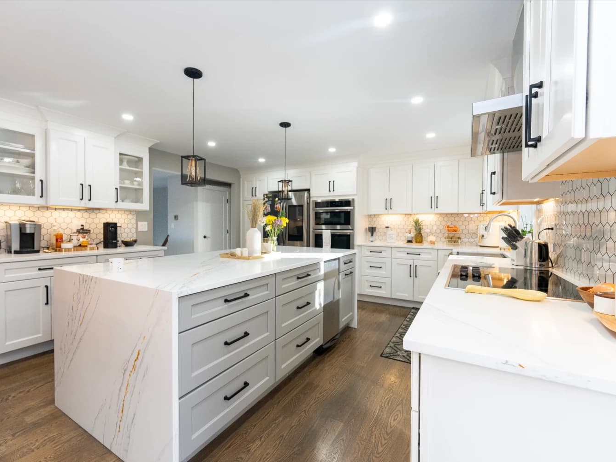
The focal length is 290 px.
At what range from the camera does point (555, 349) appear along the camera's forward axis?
701 mm

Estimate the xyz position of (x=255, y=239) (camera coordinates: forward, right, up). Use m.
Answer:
(2.52, -0.46, -0.08)

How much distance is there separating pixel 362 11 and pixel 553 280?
1771mm

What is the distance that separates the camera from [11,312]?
2428 mm

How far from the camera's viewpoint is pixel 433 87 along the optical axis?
101 inches

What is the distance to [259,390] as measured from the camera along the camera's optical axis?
1.84 m

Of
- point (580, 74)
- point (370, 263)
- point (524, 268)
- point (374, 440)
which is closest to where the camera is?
point (580, 74)

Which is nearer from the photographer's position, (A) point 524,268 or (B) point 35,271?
(A) point 524,268

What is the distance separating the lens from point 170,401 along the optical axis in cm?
127

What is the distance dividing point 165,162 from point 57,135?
161 cm

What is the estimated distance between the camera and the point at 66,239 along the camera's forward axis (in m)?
3.27

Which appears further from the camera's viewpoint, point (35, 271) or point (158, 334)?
point (35, 271)

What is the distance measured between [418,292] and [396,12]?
11.6ft

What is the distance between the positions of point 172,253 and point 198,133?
2863 mm

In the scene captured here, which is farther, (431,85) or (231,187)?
(231,187)

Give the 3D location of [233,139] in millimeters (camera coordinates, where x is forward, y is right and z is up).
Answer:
(3890, -1003, 1227)

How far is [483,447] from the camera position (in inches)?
28.0

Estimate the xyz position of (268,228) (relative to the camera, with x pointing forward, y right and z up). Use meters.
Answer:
(2.81, -0.39, 0.02)

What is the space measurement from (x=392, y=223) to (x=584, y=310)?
406 centimetres

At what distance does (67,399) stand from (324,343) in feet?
6.36

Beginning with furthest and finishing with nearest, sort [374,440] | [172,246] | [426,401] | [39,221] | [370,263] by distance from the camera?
[172,246] → [370,263] → [39,221] → [374,440] → [426,401]

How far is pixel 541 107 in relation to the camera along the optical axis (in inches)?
35.1

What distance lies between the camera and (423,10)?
5.47ft
